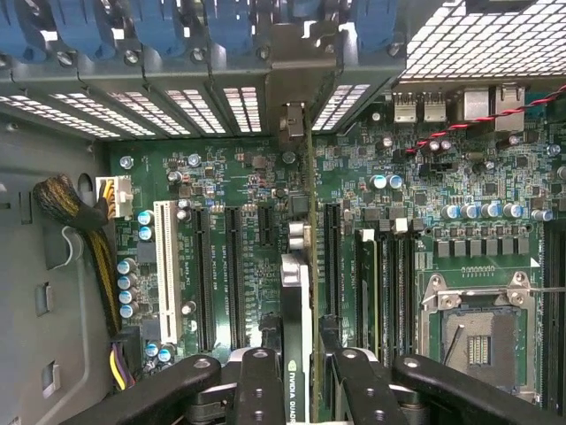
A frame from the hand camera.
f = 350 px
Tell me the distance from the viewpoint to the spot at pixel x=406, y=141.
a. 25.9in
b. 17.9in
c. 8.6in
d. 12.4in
c. 8.6in
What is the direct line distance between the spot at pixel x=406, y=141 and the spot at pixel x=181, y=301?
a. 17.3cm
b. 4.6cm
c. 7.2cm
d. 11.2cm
a. 17.3cm
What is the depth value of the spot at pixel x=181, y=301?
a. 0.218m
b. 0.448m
a. 0.218m
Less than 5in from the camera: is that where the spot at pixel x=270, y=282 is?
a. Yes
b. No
b. No
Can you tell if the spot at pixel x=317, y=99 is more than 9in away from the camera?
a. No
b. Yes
a. No
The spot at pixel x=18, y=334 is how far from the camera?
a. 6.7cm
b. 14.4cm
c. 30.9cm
b. 14.4cm
